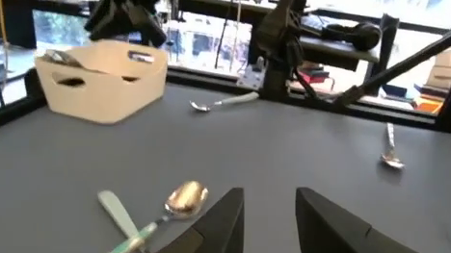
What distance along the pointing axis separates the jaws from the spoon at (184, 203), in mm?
Approx. 185 millimetres

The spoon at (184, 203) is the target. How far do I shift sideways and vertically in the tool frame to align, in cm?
6.8 centimetres to the left, then 11.0 centimetres down

